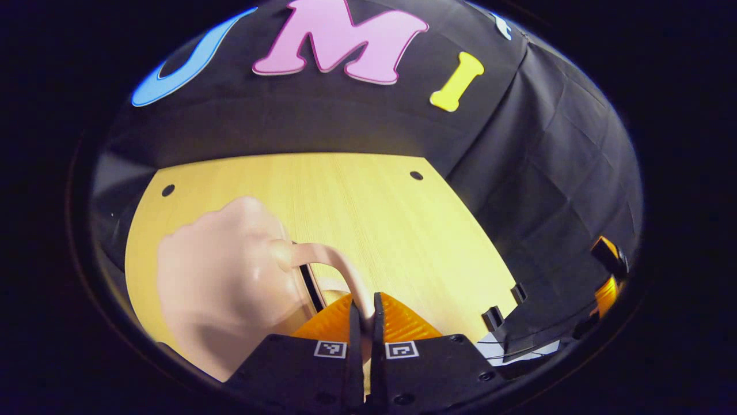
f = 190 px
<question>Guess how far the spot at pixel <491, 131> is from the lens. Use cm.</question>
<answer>64.3 centimeters</answer>
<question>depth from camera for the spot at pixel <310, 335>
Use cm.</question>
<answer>7.3 centimeters</answer>
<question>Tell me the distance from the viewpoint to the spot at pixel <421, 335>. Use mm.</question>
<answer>73 millimeters</answer>
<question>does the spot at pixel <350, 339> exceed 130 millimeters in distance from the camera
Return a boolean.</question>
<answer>false</answer>
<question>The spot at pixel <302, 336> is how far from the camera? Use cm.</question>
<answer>7.0 centimeters</answer>
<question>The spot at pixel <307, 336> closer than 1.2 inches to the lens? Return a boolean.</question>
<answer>false</answer>
